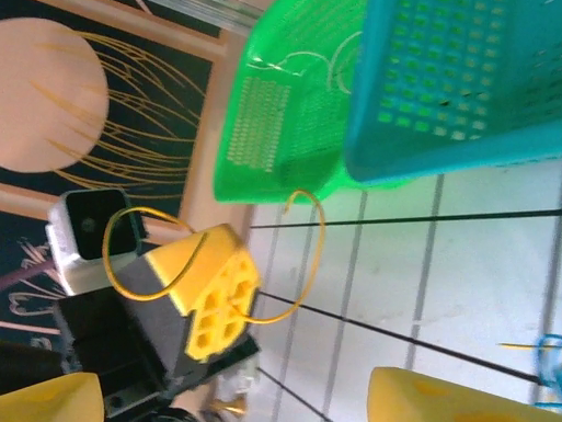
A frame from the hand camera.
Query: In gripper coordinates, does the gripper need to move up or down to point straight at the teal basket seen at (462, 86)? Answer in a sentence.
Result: To aim directly at the teal basket seen at (462, 86), the end effector must shift, in its own frame, up.
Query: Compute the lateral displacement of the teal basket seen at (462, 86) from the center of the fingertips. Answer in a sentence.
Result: In the left-right direction, the teal basket seen at (462, 86) is displaced from the claw by 16.6 centimeters right.
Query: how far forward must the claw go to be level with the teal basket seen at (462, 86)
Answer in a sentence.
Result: The forward distance from the fingertips along the gripper's pointing direction to the teal basket seen at (462, 86) is 25.1 centimeters.
